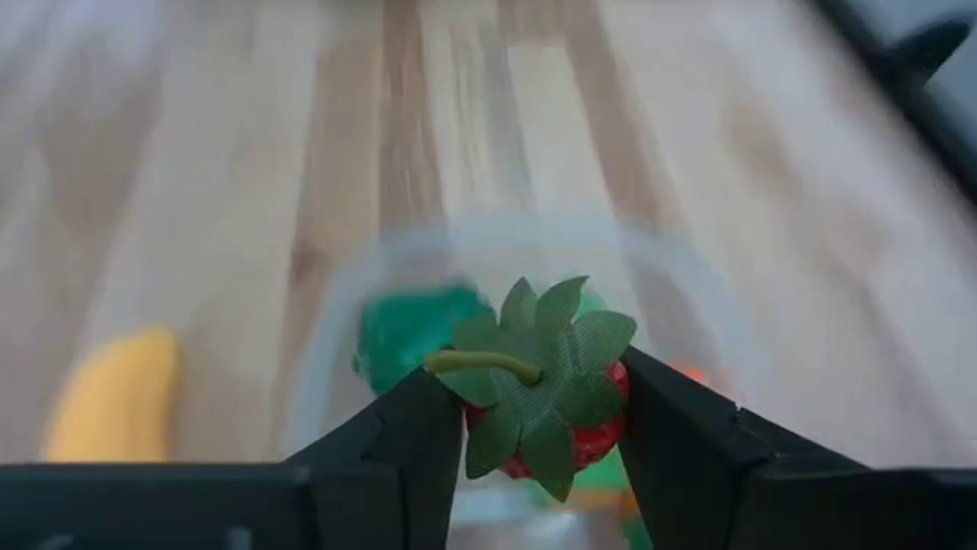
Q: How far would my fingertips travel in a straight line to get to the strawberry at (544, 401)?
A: 0.024 metres
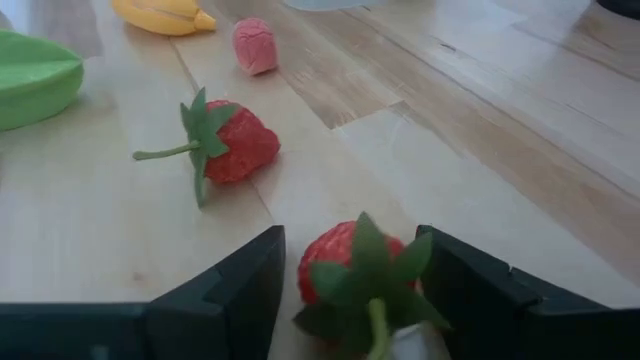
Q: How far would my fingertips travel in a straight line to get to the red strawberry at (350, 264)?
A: 0.031 metres
